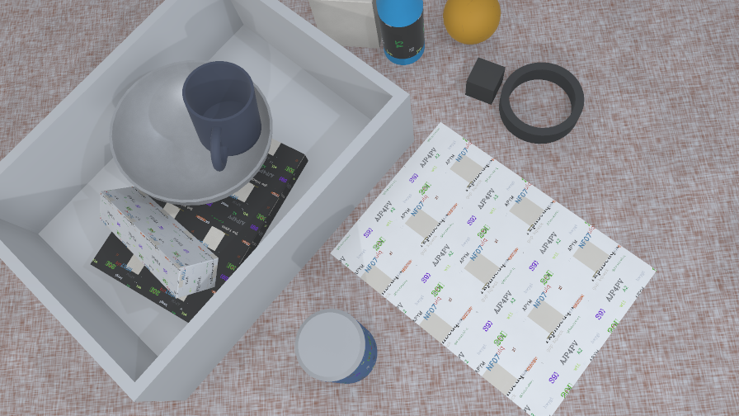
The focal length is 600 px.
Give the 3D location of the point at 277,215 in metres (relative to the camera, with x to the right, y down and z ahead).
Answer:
(-0.111, 0.009, 0.720)

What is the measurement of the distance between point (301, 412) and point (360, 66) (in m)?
0.38

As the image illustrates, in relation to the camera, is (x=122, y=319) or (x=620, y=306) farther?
(x=122, y=319)

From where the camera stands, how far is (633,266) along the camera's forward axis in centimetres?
66.0

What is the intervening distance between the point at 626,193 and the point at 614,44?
193 millimetres

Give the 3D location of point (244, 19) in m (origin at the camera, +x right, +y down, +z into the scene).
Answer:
(-0.163, -0.246, 0.783)

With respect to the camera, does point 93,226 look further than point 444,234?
Yes

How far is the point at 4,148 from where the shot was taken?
79.5cm

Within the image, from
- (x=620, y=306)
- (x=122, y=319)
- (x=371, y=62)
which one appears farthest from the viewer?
(x=371, y=62)

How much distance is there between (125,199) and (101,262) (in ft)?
0.30

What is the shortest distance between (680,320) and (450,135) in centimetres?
32.4

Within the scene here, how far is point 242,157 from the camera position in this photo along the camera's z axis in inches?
28.32

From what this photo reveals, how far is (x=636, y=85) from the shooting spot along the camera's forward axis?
72.2 cm

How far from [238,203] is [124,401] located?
0.844 feet

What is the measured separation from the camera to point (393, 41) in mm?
717

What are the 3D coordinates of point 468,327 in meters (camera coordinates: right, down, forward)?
(0.109, 0.131, 0.660)

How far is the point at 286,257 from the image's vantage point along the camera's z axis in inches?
25.01

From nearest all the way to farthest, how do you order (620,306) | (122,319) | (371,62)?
(620,306) → (122,319) → (371,62)

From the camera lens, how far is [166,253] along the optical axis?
23.26 inches

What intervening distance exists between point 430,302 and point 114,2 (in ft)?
2.00

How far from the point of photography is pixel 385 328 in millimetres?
670

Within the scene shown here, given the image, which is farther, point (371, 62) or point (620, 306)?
point (371, 62)

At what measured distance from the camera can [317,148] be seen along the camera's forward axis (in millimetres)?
741
